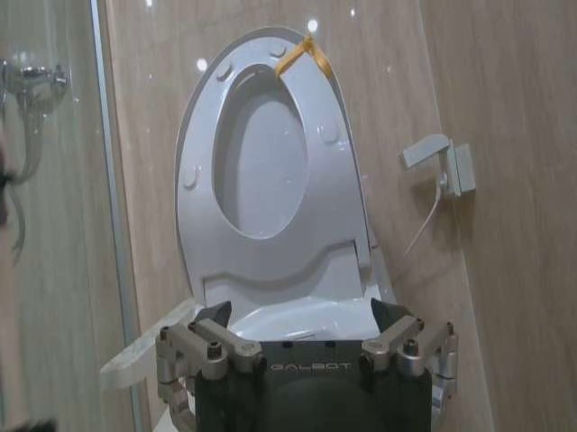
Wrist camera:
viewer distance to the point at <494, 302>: 27.0 inches
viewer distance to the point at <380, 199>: 32.7 inches
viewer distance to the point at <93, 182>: 38.9 inches
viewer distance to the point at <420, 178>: 32.0 inches
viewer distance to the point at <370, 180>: 33.2 inches
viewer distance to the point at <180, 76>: 39.1 inches
